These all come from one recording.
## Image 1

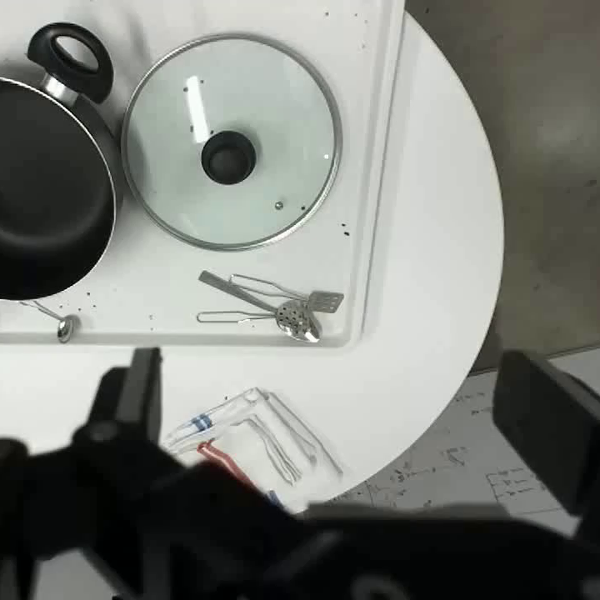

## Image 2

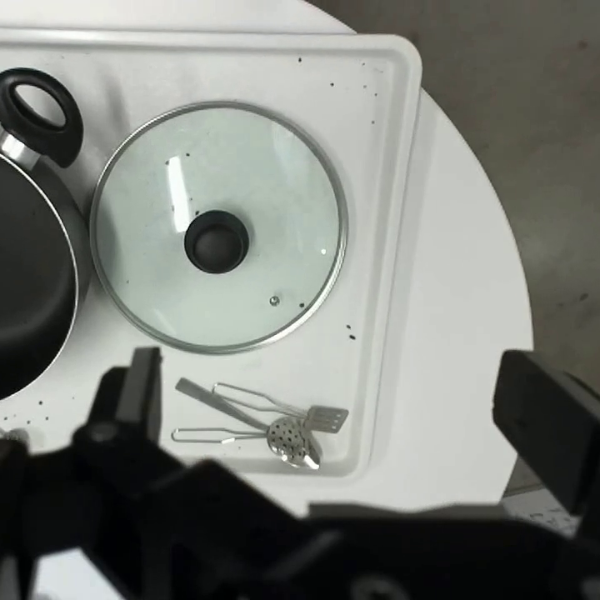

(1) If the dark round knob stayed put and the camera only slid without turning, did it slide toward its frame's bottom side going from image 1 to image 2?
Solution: no
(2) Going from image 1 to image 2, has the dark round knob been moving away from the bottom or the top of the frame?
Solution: the top
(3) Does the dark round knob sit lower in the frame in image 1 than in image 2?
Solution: no
